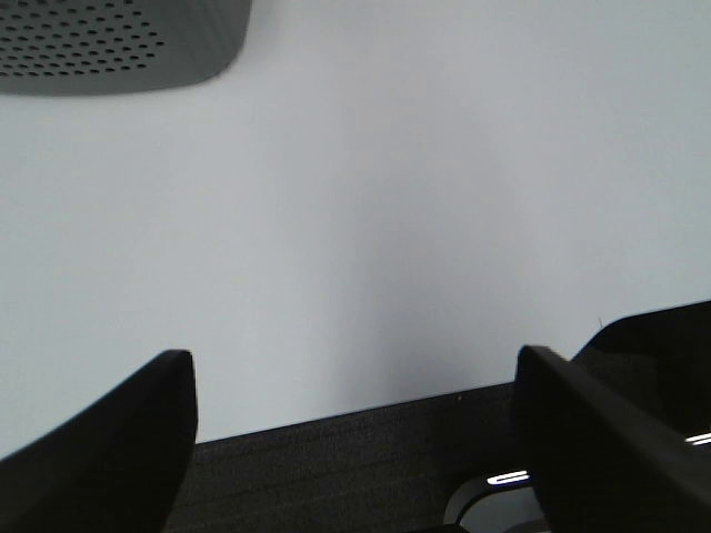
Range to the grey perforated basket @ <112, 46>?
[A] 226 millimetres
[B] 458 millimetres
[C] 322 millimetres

C

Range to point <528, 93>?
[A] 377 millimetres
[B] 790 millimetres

A

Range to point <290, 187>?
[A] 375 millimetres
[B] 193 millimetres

A

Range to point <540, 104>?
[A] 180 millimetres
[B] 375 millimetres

B

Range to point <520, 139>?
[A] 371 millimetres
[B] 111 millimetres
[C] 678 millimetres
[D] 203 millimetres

A

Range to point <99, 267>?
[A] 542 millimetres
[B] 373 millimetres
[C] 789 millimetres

B

